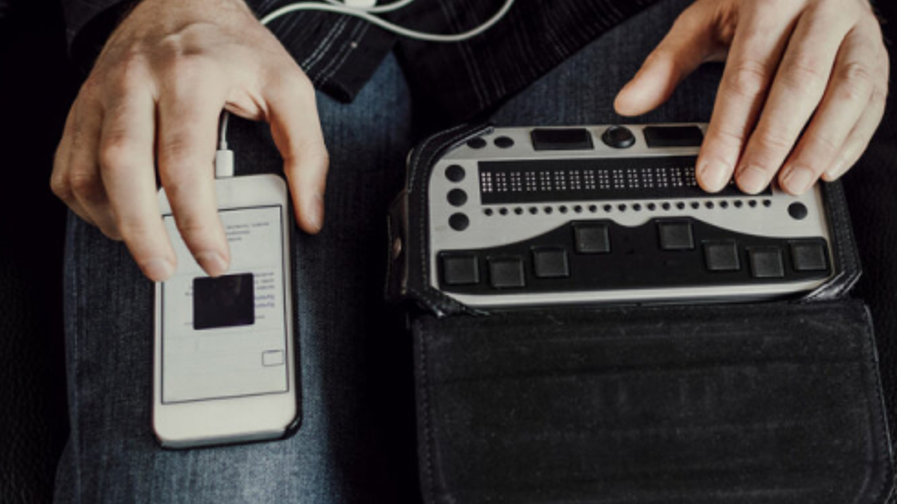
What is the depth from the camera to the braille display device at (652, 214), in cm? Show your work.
Edges: (395, 240), (848, 229)
Physical size across the line of sight ≈ 26.5 cm
Size in pixels = √((848 − 395)² + (240 − 229)²) = 453 px
Focal length ≈ 970 px
Distance = focal length × physical size ÷ size in pixels = 970 × 26.5 ÷ 453 = 56.7 cm
